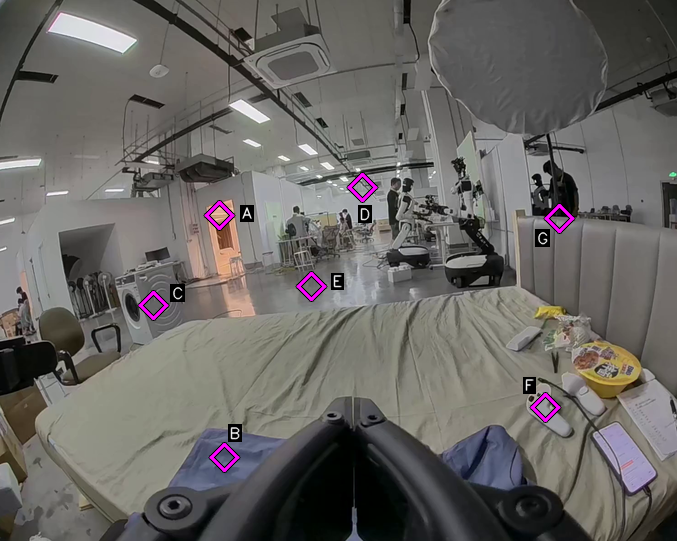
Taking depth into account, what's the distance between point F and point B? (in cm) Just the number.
64
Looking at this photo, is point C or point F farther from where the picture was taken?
point C
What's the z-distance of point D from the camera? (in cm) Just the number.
745
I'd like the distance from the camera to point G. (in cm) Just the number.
72
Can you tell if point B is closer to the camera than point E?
Yes.
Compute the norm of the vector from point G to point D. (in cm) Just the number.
711
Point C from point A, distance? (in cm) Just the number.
579
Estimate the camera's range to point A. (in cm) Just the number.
748
